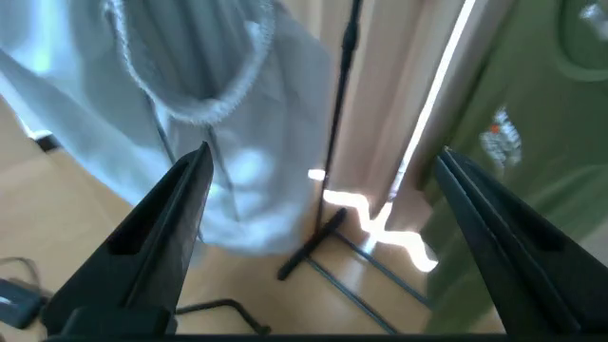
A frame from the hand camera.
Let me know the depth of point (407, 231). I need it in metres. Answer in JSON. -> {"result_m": 1.197}
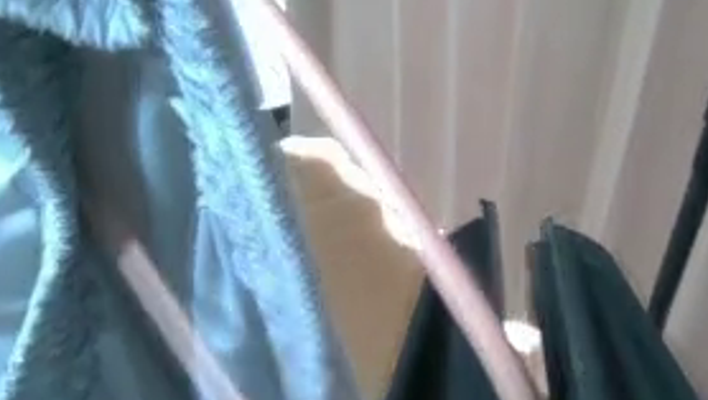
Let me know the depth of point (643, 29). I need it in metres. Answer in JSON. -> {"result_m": 0.947}
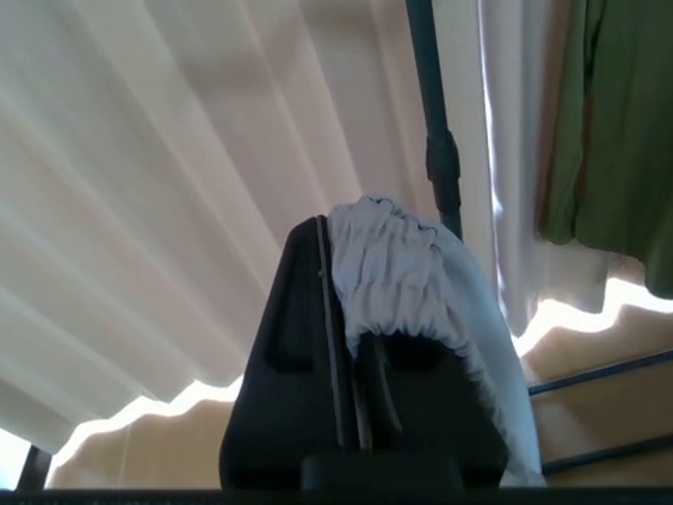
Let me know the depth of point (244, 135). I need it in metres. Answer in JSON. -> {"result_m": 0.692}
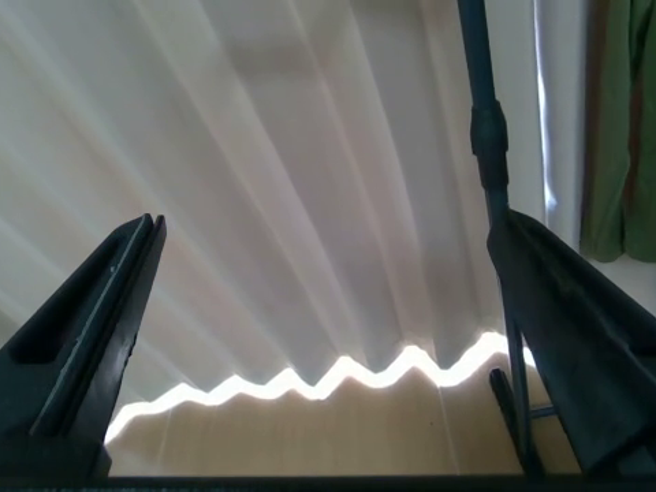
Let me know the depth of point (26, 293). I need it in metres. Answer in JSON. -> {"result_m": 0.966}
